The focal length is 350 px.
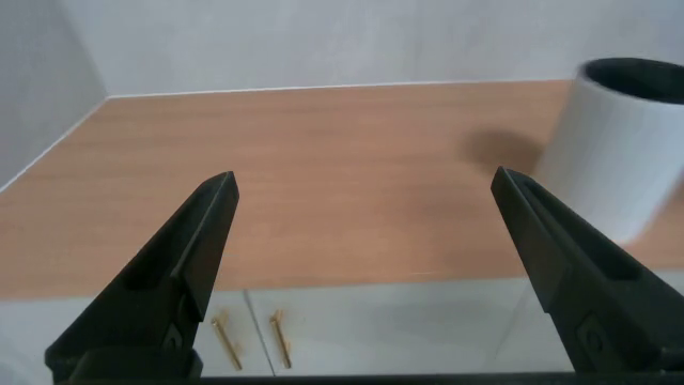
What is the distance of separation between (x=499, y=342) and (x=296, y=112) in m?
0.625

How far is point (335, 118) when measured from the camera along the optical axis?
0.768m

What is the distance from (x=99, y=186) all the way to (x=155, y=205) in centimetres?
13.4

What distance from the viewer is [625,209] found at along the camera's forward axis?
0.437 metres

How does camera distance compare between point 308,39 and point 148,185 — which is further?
point 308,39

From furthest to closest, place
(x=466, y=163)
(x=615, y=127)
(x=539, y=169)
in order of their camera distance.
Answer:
1. (x=466, y=163)
2. (x=539, y=169)
3. (x=615, y=127)

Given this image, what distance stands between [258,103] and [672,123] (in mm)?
743

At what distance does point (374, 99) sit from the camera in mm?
839

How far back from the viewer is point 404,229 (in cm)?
50.2

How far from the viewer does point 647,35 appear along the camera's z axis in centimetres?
86.4

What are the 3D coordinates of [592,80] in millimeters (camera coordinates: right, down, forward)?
(317, -148, 434)

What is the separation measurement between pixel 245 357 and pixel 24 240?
38.5cm

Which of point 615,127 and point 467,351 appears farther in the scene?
point 467,351

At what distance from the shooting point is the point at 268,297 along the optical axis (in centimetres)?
45.2

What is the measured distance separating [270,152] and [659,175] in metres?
0.580

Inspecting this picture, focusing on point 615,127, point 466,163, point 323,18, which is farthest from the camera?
point 323,18

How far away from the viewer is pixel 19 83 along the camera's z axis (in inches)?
25.27

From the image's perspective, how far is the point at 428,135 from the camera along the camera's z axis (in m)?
0.705

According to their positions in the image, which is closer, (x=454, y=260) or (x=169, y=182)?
(x=454, y=260)

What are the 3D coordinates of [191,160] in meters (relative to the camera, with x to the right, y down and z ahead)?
(-0.285, -0.068, 0.646)

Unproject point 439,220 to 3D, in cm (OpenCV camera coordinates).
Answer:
(14.3, 3.6, 51.4)

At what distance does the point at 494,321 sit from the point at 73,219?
0.691 m

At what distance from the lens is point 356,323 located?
52.7 cm
